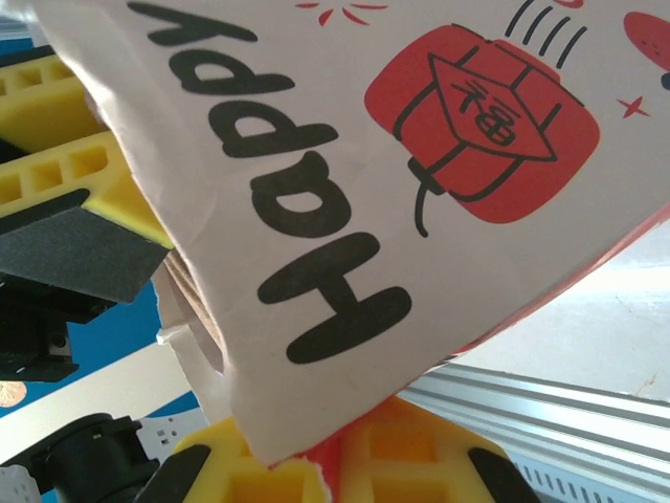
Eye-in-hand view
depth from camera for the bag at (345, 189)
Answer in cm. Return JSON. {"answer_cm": 7.8}
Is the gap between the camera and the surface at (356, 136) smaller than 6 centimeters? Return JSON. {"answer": false}
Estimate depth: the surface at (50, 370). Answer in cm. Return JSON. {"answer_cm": 14.8}
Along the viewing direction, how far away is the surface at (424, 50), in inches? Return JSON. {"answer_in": 3.7}
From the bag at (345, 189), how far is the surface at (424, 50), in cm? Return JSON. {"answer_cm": 4.3}
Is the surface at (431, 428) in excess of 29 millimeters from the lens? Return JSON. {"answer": true}
